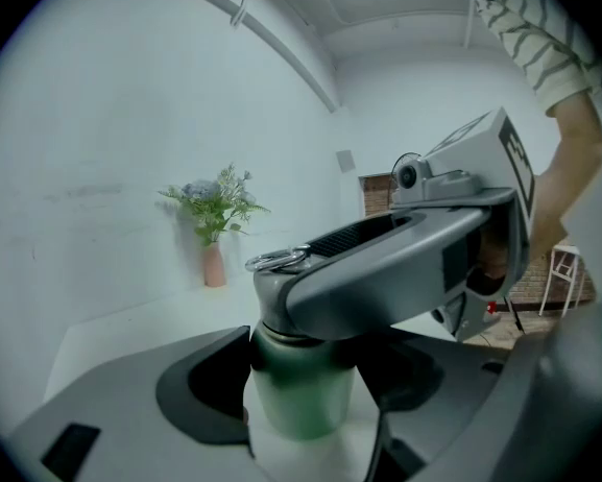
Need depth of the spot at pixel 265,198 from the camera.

649 mm or so.

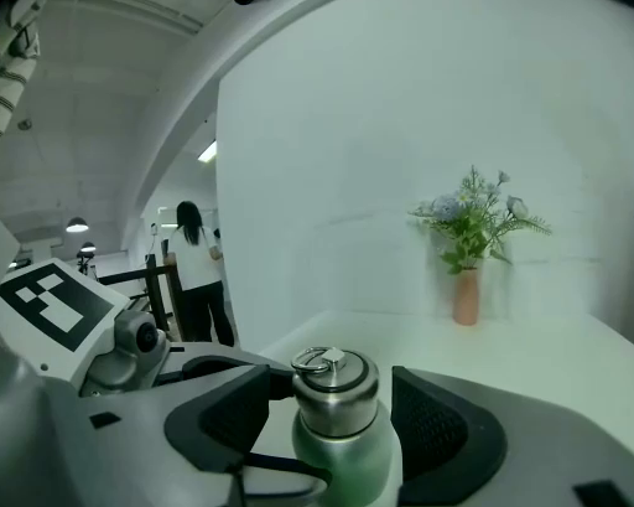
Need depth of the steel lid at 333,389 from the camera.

74 mm or so.

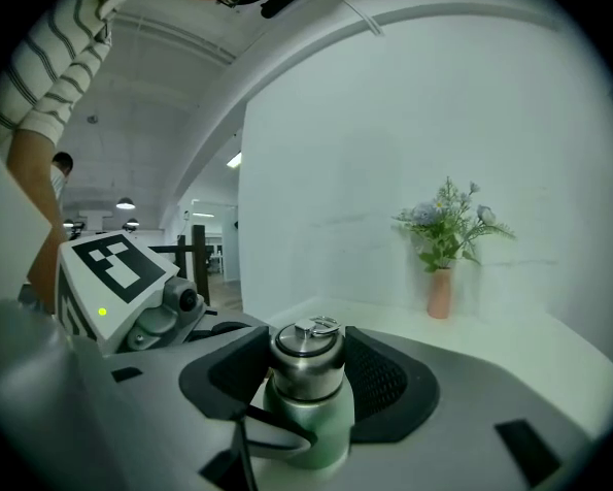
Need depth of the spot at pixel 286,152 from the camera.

690 mm or so.

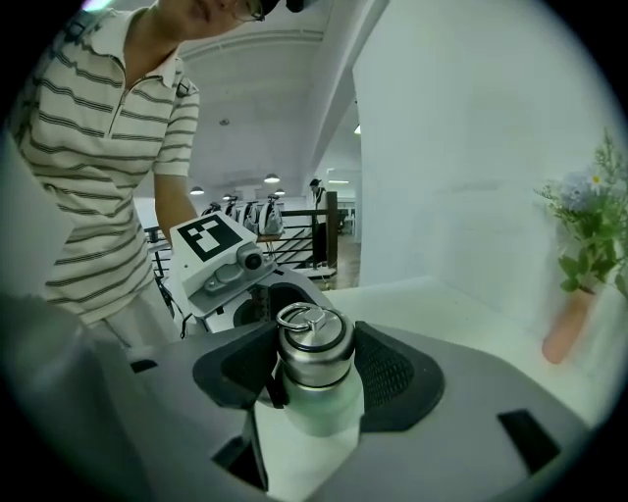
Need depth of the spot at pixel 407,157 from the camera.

468 mm or so.

